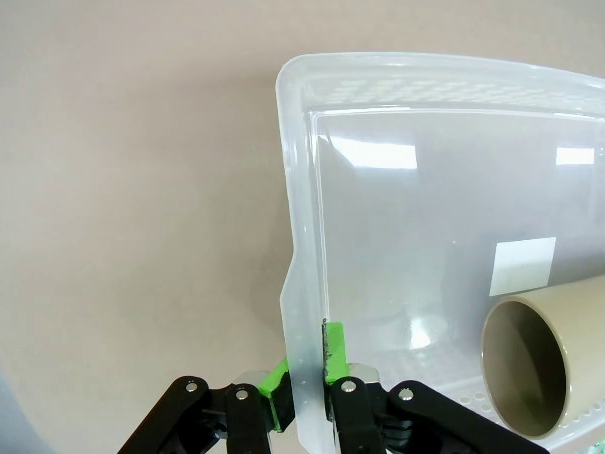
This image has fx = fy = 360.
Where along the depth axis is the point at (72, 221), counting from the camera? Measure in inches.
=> approximately 8.7 inches
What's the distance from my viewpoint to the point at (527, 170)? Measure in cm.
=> approximately 17.9 centimeters
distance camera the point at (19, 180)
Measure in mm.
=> approximately 214 millimeters
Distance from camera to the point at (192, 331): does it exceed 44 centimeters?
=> no
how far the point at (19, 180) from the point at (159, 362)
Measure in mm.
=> approximately 179 millimeters
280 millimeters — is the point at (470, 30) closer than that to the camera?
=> yes
